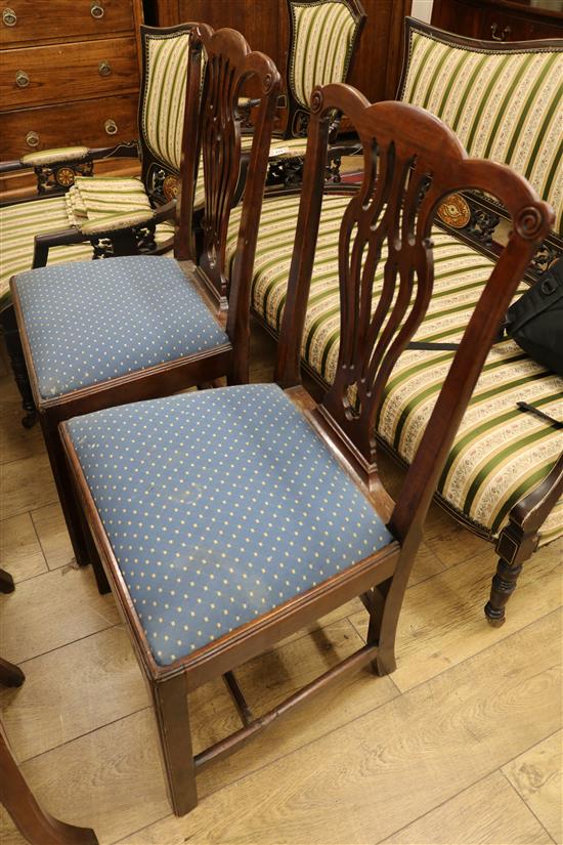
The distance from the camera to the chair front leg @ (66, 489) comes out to 2.33 m.
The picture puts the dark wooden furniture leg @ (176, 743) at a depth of 1.81 m.
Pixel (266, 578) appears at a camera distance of 1.75 m.
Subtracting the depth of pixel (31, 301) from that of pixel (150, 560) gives -0.68 m.
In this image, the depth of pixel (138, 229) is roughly 2.74 m.
